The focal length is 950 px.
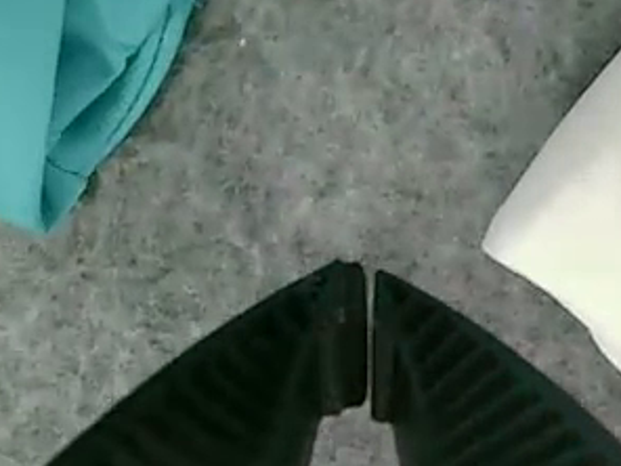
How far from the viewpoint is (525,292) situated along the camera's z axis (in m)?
0.207

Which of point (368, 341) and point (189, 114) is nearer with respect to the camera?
point (368, 341)

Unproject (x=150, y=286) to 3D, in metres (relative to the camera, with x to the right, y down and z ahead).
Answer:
(-0.033, 0.011, 0.207)

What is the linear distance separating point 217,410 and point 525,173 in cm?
11.0

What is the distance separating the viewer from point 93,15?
16.4 centimetres

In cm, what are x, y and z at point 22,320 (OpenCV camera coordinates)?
(-6.0, 1.8, 21.1)

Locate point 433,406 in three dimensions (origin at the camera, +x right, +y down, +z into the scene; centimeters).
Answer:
(1.4, 1.9, 10.7)

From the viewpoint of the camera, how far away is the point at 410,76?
18.8cm

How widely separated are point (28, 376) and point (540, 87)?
125 millimetres

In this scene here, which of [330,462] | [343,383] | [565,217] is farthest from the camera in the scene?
[330,462]

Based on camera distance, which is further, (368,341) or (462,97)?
(462,97)

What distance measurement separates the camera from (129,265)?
0.675 ft

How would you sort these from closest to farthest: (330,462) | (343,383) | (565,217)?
(343,383), (565,217), (330,462)

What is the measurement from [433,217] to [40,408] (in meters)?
0.095

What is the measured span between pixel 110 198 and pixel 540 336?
9.7 centimetres

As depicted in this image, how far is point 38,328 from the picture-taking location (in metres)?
0.212

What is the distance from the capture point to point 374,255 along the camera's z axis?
0.204 m

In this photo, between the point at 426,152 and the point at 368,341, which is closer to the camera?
the point at 368,341

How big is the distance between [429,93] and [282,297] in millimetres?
76

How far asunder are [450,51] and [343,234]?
45 mm

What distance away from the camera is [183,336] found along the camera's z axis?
212 millimetres

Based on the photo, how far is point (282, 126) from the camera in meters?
0.193

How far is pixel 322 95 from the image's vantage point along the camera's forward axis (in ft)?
0.623
